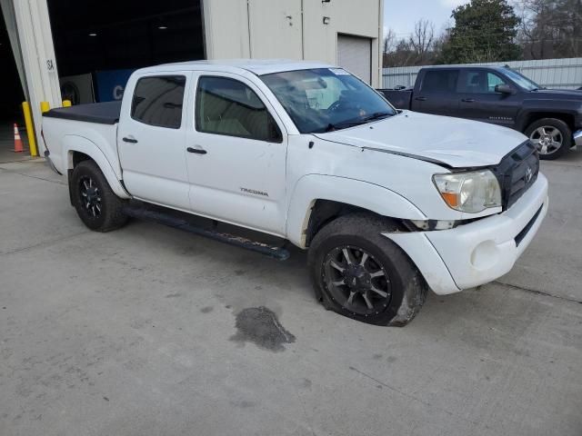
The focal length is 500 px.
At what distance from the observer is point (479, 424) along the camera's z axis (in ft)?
8.80

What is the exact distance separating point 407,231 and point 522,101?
24.2 ft

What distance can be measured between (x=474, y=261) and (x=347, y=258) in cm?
86

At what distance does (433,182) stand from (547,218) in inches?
138

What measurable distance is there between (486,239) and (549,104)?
7254 mm

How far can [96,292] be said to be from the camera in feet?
14.3

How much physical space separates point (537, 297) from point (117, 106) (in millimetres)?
5140

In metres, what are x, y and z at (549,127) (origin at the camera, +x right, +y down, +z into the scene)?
(4.85, -1.70, 9.46)

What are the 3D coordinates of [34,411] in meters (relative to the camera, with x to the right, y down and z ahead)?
(-1.47, 1.11, 2.88)

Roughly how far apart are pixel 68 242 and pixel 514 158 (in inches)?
183

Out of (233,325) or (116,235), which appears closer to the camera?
(233,325)

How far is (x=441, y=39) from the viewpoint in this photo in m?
53.6

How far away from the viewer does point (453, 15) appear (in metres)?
45.1

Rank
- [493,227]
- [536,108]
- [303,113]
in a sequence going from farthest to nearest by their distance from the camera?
[536,108], [303,113], [493,227]

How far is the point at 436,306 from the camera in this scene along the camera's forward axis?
3.97 m

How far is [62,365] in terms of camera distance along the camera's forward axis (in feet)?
10.9

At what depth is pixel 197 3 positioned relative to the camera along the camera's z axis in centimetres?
1994

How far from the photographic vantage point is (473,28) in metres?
43.9

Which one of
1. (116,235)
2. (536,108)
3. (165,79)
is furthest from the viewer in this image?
(536,108)

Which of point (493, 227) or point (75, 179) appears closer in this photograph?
point (493, 227)

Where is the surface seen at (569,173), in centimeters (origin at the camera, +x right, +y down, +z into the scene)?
(459, -73, 831)

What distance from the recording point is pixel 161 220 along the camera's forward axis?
5039mm
